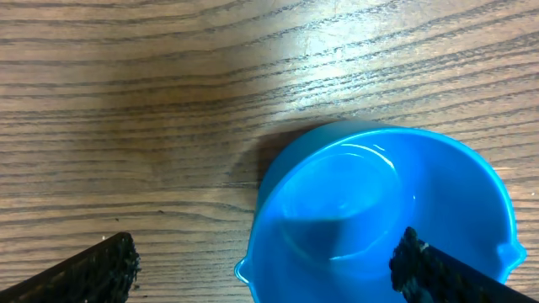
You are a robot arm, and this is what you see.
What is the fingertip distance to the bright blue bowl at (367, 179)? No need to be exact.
approx 6 cm

